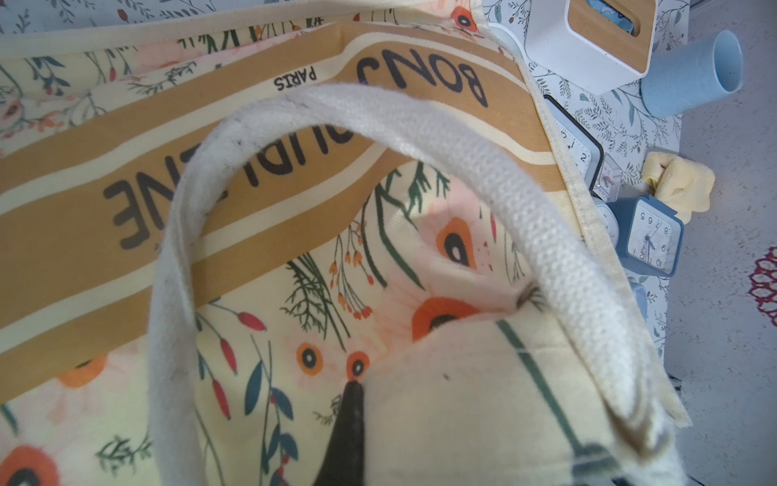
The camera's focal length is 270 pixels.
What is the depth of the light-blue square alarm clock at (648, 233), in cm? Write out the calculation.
Physical span ≈ 12.9 cm
Opposite edges: (642, 196), (656, 275)
Span in pixels = √((656 - 642)² + (275 - 196)²) = 80 px
Distance from the camera = focal length · physical span / span in pixels = 270 · 12.9 / 80 = 43.5 cm
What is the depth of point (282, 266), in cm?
15.3
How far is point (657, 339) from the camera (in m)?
0.51
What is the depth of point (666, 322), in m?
0.52
